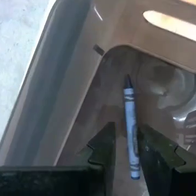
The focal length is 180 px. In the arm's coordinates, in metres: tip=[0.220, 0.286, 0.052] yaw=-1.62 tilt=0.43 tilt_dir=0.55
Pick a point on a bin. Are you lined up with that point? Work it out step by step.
Bin: at (71, 82)
Spot straight below the gripper: (137, 120)
Offset right in the picture ≈ -0.064 m
Offset up in the picture ≈ 0.037 m
Picture right, in the arm's axes = (cos(yaw), sin(yaw)) = (cos(-1.62), sin(-1.62)) = (-0.049, -0.999)
Picture up, in the arm's axes = (-sin(yaw), cos(yaw)) = (0.999, -0.049)
Move = offset right × picture right + offset up × picture up = -0.064 × (-0.049, -0.999) + 0.037 × (0.999, -0.049) = (0.040, 0.062) m
Goal = tip + move = (0.220, 0.286) + (0.040, 0.062) = (0.260, 0.348) m
Length of the move = √(0.040² + 0.062²) = 0.074 m
Lined up (within 0.02 m)? 0.074 ≥ 0.02, so no
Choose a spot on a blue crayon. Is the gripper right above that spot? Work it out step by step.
Blue crayon: at (129, 125)
Spot straight below the gripper: (137, 120)
Offset right in the picture ≈ -0.005 m
Offset up in the picture ≈ -0.003 m
Picture right, in the arm's axes = (cos(yaw), sin(yaw)) = (cos(-1.62), sin(-1.62)) = (-0.049, -0.999)
Picture up, in the arm's axes = (-sin(yaw), cos(yaw)) = (0.999, -0.049)
Move = offset right × picture right + offset up × picture up = -0.005 × (-0.049, -0.999) + (-0.003) × (0.999, -0.049) = (-0.003, 0.005) m
Goal = tip + move = (0.220, 0.286) + (-0.003, 0.005) = (0.217, 0.291) m
Length of the move = √((-0.003)² + 0.005²) = 0.006 m
Lined up (within 0.02 m)? 0.006 < 0.02, so yes
